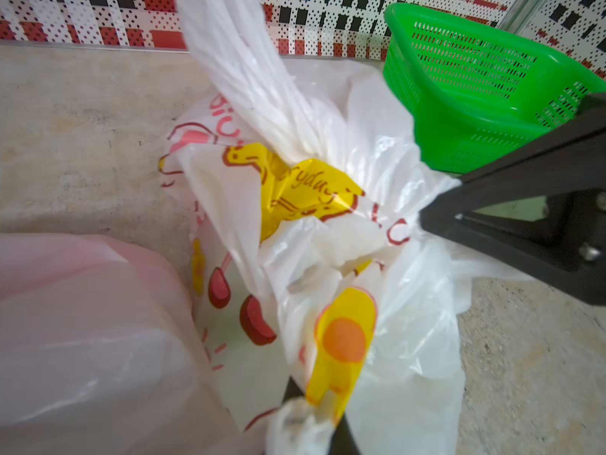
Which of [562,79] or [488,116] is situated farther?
[562,79]

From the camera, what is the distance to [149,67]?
0.330 m

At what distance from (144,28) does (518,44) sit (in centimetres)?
59.5

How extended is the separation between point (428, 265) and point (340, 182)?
61 millimetres

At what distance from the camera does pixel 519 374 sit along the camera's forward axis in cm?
22.1

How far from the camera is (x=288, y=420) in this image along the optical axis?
0.065m

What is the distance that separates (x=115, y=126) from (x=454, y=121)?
35.3 centimetres

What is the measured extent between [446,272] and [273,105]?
0.375 ft

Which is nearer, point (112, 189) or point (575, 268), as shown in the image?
point (575, 268)

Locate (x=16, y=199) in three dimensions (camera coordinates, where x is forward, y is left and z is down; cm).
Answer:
(20.8, 22.9, -2.1)

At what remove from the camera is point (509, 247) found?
0.377 ft

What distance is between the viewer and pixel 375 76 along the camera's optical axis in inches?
5.45

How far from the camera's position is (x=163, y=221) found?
0.225 metres

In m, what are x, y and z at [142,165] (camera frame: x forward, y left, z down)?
(0.250, 0.155, -0.056)

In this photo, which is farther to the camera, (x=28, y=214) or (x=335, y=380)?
(x=28, y=214)

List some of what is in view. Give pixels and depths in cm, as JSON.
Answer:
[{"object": "basket", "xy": [453, 130], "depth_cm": 27.1}]

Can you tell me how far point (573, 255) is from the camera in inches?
4.24

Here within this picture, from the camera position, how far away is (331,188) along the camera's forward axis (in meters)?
0.108
